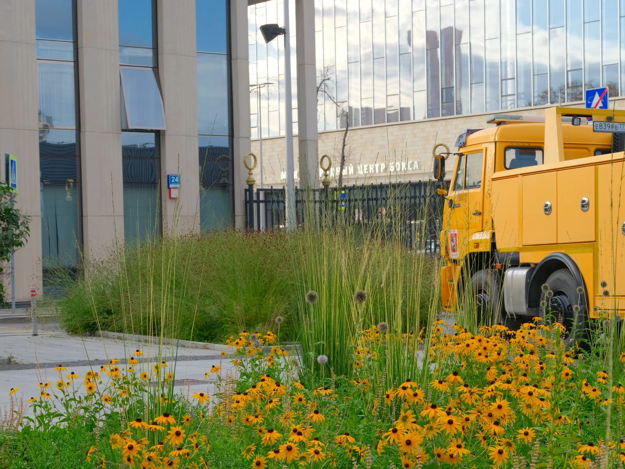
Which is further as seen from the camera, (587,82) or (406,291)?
(587,82)

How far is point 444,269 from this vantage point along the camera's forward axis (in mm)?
13981

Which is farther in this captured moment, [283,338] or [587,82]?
[587,82]

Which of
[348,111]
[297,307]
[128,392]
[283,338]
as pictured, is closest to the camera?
[128,392]

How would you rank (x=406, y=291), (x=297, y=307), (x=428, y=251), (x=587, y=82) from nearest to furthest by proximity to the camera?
1. (x=406, y=291)
2. (x=297, y=307)
3. (x=428, y=251)
4. (x=587, y=82)

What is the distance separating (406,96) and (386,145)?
2.44m

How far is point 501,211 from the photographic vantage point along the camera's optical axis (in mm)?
12621

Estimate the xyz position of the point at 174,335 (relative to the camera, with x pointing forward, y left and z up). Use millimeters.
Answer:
(6754, 839, -614)

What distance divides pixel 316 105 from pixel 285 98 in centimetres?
865

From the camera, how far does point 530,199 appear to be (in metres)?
11.9

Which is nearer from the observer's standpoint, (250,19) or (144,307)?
(144,307)

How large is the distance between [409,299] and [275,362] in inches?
41.9

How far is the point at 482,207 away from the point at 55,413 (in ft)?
26.2

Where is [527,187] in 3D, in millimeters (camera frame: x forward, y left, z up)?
(11999, -2389, 526)

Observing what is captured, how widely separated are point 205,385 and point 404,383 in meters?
5.35

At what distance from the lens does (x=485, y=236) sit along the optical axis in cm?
1294

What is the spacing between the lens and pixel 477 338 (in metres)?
6.50

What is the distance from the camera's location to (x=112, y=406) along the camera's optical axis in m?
6.09

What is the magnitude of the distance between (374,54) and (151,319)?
4634 centimetres

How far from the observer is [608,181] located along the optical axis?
10691 mm

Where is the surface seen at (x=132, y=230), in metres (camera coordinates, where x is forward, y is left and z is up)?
(26.36, 4.27, 0.10)

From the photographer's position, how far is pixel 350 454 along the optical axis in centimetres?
455

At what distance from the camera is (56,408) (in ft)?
25.7
